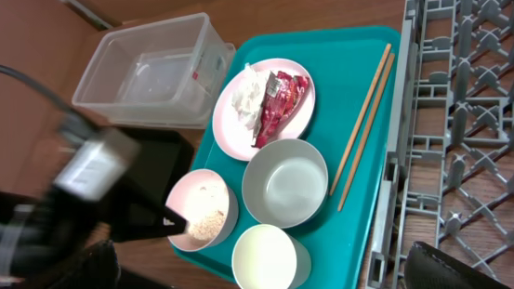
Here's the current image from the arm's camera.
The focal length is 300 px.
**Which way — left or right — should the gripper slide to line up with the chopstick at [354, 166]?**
Right

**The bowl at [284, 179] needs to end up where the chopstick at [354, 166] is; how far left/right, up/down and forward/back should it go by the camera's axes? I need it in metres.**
0.088 m to the right, then 0.021 m up, then 0.040 m back

